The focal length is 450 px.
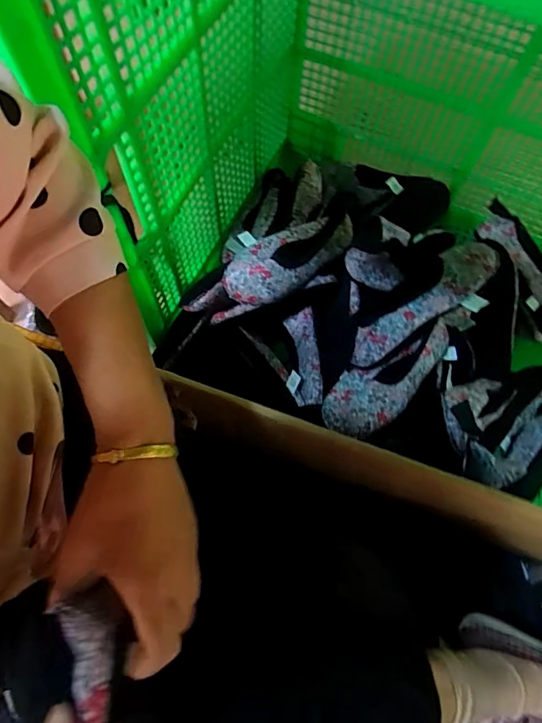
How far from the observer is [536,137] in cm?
71.7

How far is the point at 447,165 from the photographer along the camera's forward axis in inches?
32.35

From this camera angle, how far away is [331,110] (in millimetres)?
820

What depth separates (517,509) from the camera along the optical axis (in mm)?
452

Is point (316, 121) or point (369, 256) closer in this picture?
point (369, 256)

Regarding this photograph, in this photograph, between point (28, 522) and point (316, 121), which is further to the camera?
point (316, 121)

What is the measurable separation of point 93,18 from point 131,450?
0.34m

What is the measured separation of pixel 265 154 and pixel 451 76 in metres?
0.33

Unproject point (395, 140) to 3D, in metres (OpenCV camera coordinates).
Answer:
(0.226, -0.402, 0.813)

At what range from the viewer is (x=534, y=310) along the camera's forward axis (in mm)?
777

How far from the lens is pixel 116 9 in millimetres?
374

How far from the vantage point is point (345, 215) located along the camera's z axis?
0.69 metres

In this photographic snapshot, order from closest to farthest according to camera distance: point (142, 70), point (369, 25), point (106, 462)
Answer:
point (106, 462)
point (142, 70)
point (369, 25)

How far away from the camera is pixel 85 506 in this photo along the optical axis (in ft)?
0.85

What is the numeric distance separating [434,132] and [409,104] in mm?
66

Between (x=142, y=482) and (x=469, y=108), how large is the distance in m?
0.77

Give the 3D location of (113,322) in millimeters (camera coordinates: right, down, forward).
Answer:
(-97, -24, 275)

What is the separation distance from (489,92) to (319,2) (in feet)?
0.97

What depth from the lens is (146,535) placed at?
25.7 cm

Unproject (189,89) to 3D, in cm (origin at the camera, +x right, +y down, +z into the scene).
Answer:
(-9.6, -31.9, 52.5)

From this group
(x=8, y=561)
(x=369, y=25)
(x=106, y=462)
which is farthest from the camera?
(x=369, y=25)

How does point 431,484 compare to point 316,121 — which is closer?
point 431,484

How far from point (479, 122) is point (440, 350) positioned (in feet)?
1.32
